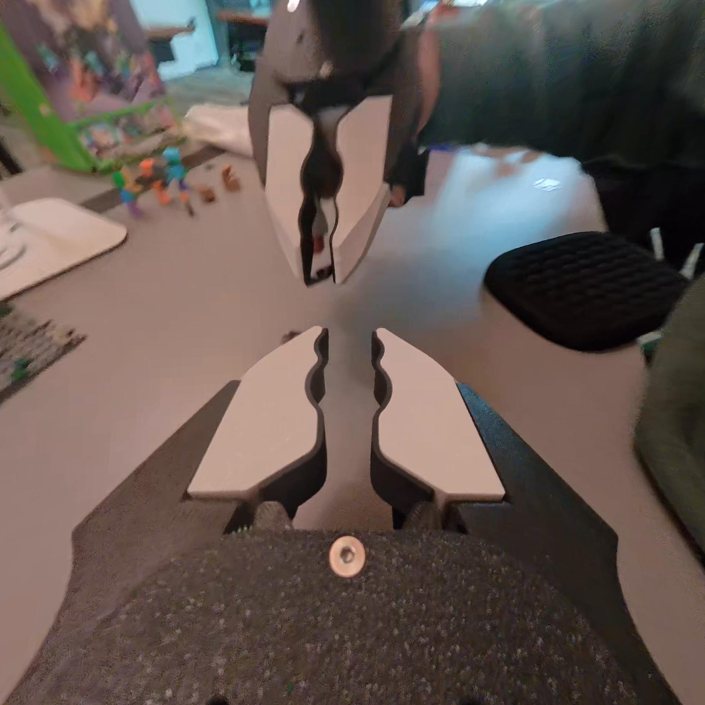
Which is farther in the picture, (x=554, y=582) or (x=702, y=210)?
(x=702, y=210)

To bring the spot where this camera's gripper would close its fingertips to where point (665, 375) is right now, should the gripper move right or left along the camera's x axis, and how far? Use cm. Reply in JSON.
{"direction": "right", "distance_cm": 19.2}

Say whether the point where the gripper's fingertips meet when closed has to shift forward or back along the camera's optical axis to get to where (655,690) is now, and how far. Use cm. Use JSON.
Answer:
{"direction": "back", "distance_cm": 10.4}

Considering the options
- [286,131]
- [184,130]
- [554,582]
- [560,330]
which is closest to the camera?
[554,582]

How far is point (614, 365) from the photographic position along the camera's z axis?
0.226 metres

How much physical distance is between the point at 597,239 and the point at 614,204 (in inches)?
26.84

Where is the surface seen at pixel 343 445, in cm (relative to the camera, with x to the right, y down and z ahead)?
(-0.5, 5.7, 18.0)

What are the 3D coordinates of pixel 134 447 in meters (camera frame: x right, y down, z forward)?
(-0.129, 0.056, 0.175)

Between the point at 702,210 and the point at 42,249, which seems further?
the point at 702,210

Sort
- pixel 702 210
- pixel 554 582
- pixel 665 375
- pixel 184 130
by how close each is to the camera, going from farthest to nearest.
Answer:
pixel 702 210 → pixel 184 130 → pixel 665 375 → pixel 554 582

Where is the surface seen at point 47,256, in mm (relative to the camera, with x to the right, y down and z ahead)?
(-295, -93, 286)

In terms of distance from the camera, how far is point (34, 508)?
0.153 metres

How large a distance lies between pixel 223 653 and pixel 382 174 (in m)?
0.171

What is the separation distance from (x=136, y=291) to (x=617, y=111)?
1.372 feet

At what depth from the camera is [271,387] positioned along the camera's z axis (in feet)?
0.298

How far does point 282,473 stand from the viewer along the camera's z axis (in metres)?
0.066

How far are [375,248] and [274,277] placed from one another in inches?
4.51

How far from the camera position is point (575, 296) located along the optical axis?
24.8cm

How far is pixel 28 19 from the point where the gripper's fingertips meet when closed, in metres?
0.536

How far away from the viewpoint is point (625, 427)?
19.4 cm

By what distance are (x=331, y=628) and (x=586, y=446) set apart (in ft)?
0.681

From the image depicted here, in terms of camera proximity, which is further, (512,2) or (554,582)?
(512,2)

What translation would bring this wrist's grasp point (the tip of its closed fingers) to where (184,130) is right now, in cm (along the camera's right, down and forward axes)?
(-29.9, -38.6, 38.4)

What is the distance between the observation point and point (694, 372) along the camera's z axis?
0.169 meters

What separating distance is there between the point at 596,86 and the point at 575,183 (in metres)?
0.299

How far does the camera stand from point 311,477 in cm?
7.2

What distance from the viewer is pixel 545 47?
199mm
